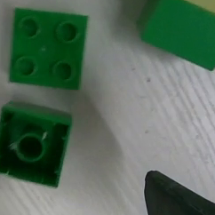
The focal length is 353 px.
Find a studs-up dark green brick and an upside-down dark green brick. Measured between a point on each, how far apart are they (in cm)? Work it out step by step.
Studs-up dark green brick: pixel (48, 48), depth ≈ 14.7 cm
Upside-down dark green brick: pixel (31, 144), depth ≈ 16.2 cm
Difference across the image ≈ 4.1 cm
Depth difference = 16.2 − 14.7 = 1.5 cm
Total distance = √(difference across the image² + depth difference²) = √(4.1² + 1.5²) = 4.4 cm
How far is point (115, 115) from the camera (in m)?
0.173
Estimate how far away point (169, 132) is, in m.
0.174
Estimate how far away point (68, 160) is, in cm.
18.0
